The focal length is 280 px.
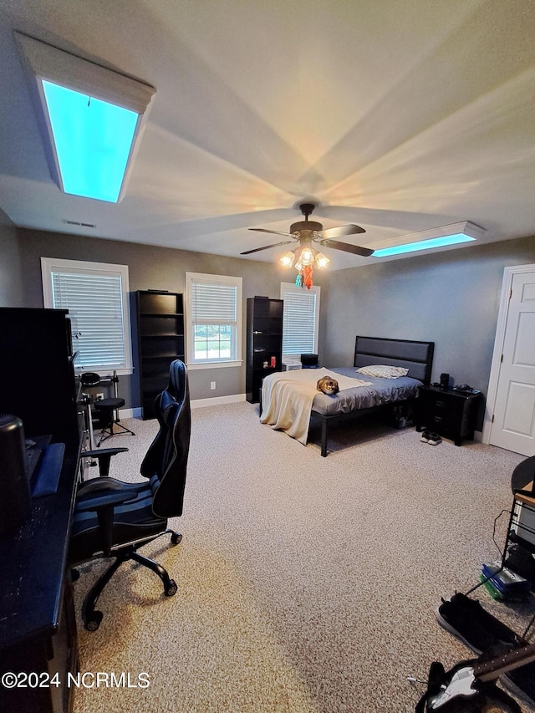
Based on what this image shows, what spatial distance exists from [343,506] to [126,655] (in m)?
1.69

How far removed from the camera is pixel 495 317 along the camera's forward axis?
11.6 feet

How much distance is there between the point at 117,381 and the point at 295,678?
3831mm

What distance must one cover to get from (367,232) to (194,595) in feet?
12.5

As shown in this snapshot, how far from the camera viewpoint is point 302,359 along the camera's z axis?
18.4 ft

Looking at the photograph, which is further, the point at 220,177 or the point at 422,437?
the point at 422,437

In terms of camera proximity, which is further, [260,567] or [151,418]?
[151,418]

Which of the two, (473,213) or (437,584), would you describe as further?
(473,213)

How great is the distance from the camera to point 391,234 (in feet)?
11.3

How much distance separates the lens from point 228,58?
113 cm

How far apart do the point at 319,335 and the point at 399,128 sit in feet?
15.6

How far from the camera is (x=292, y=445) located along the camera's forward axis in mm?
3451

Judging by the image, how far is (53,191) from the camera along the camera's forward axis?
238 centimetres

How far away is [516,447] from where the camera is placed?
3404 mm

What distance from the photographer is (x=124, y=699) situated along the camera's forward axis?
114cm

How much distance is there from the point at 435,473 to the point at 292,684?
94.0 inches

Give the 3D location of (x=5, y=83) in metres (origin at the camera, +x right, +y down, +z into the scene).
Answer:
(-1.20, -1.25, 1.26)

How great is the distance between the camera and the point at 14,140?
166cm

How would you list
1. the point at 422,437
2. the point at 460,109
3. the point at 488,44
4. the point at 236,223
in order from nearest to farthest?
the point at 488,44, the point at 460,109, the point at 236,223, the point at 422,437

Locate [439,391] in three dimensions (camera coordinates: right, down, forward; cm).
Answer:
(231, 47, 371)

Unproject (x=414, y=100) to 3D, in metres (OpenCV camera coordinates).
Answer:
(0.70, -1.22, 1.31)

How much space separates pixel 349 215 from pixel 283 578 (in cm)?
308

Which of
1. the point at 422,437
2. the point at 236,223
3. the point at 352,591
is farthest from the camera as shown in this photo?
the point at 422,437
